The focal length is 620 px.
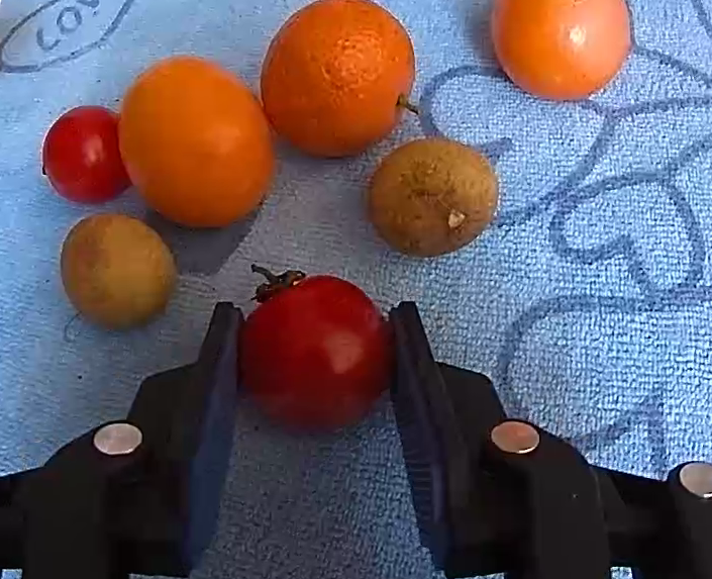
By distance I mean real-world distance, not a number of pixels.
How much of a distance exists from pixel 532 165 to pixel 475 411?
75 millimetres

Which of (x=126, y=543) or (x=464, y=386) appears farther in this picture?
(x=464, y=386)

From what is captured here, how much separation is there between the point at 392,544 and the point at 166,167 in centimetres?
9.2

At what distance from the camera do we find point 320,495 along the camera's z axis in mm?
119

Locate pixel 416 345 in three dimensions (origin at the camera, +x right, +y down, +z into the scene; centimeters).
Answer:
(1.0, 1.0, 10.7)

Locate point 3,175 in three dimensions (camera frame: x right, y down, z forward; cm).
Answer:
(-11.2, -3.3, 17.3)

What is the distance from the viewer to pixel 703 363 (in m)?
0.116

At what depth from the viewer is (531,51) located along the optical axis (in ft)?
0.452

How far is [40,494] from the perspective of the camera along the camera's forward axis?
6.8 centimetres

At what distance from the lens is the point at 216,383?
0.097 meters

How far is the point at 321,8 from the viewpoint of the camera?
13.4 cm

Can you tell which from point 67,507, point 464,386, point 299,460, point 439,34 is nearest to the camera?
point 67,507

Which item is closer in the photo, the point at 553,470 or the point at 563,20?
the point at 553,470

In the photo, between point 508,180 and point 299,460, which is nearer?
point 299,460

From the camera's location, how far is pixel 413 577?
109 mm

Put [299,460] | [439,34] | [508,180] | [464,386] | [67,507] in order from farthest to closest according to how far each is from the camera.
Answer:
[439,34]
[508,180]
[299,460]
[464,386]
[67,507]

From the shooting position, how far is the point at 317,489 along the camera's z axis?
0.120 metres

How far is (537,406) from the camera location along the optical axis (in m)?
0.120

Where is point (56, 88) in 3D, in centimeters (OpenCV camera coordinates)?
(-10.4, -6.6, 18.8)

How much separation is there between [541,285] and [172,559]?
94 millimetres

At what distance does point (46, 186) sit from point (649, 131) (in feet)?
0.559

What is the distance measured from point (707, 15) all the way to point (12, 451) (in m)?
0.227

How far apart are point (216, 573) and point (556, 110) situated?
0.135 metres
